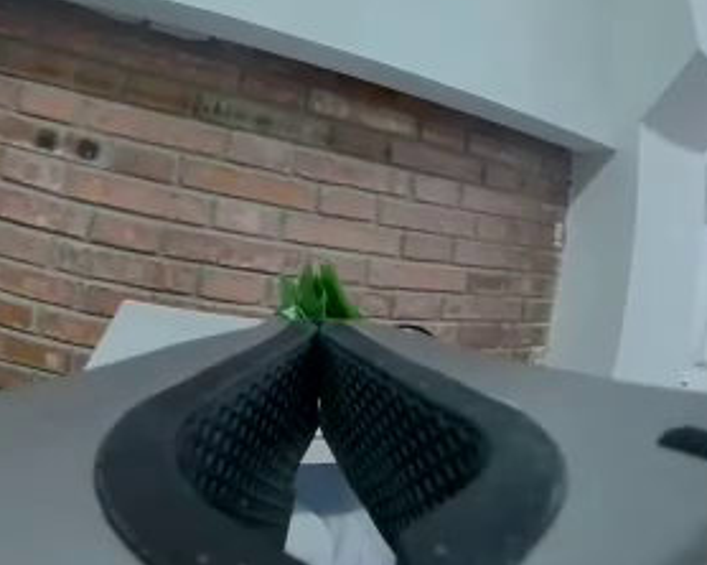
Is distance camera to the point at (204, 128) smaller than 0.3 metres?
Nope
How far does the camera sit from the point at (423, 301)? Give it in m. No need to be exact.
0.79 metres
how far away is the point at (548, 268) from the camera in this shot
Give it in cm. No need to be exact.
93 centimetres
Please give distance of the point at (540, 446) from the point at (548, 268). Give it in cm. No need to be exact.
97 centimetres
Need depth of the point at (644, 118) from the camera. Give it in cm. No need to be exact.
72 centimetres
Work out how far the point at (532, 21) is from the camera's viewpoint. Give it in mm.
618 millimetres
